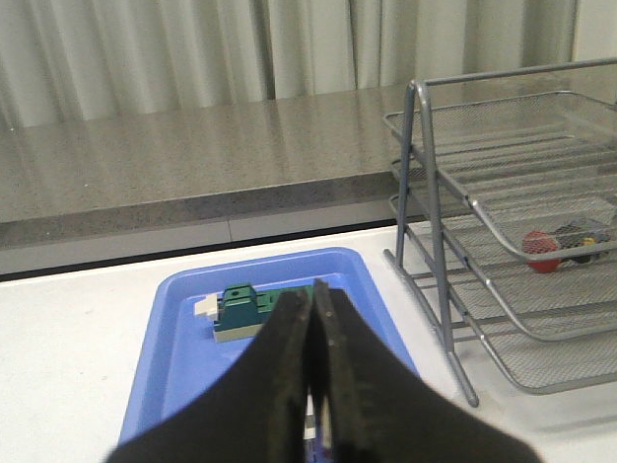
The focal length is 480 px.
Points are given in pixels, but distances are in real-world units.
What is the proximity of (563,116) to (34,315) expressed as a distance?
730 mm

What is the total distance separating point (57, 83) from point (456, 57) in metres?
0.983

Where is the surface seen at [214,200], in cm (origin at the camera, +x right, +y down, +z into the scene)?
(-13.8, -4.5, 70.8)

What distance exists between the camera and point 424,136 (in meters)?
0.443

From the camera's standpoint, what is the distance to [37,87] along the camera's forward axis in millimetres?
1144

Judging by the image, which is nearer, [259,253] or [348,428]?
[348,428]

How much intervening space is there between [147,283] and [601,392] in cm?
54.8

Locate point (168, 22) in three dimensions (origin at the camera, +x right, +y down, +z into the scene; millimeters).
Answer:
(-328, -488, 1117)

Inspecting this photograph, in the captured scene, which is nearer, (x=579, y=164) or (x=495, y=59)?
(x=579, y=164)

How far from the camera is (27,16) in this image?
108.2 cm

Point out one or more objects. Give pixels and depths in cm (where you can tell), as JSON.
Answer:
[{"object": "green block", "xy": [256, 309], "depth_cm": 54.4}, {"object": "blue tray", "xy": [182, 331], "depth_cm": 58.0}, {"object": "rack", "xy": [507, 232]}, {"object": "button", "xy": [553, 244]}]

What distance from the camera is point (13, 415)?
1.620 ft

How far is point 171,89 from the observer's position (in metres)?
1.192

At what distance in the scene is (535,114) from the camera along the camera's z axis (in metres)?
0.630

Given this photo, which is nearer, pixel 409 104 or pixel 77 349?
pixel 409 104

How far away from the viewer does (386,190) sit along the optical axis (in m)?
0.738

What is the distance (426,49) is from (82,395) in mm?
1109

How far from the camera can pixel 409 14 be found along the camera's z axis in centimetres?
118.8
